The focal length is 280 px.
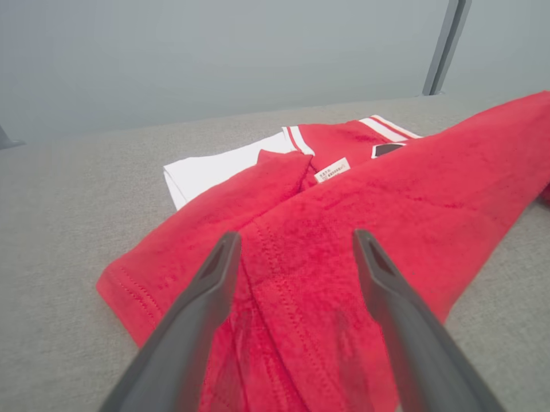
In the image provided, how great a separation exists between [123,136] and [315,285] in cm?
27.5

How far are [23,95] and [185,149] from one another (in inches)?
16.60

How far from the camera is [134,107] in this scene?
54.8 centimetres

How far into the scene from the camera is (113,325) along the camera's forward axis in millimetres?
155

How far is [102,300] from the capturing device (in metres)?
0.165

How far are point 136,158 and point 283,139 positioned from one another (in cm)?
14.0

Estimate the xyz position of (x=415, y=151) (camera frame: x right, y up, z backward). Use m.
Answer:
(0.087, 0.034, -0.170)

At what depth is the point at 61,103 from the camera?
0.515 meters

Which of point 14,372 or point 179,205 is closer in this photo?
point 14,372

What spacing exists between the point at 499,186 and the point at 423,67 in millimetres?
579

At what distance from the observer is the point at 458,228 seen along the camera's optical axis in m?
0.161

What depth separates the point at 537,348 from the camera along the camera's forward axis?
0.136 m

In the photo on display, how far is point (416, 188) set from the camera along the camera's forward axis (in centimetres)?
16.4

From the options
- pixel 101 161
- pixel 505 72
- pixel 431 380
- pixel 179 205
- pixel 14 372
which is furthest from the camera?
pixel 505 72

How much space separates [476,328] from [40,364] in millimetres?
223

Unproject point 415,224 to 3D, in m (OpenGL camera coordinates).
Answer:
(0.081, -0.011, -0.159)

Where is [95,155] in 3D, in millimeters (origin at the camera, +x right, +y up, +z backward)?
(-172, 49, -284)

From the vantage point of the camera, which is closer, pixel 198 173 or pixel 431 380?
pixel 431 380

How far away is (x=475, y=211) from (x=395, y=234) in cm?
5.8

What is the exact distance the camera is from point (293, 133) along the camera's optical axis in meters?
0.275

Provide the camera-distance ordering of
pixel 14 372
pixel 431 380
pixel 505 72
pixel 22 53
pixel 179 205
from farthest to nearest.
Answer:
pixel 505 72 > pixel 22 53 > pixel 179 205 > pixel 14 372 > pixel 431 380

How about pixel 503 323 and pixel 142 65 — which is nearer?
pixel 503 323

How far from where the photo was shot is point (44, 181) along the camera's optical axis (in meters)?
0.255
